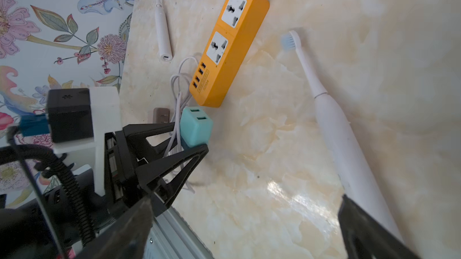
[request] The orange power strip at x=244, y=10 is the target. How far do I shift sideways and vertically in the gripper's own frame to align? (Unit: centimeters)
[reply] left: 0.3 cm and up: 7.9 cm
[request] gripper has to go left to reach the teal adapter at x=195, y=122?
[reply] yes
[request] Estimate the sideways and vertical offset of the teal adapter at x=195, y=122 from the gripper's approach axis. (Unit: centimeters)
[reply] left: 5.7 cm and down: 2.5 cm
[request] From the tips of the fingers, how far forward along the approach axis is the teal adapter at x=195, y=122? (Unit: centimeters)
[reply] 11.8 cm
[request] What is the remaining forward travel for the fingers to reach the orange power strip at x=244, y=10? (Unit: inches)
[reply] 7.1 in
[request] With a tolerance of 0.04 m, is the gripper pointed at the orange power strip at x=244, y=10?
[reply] no
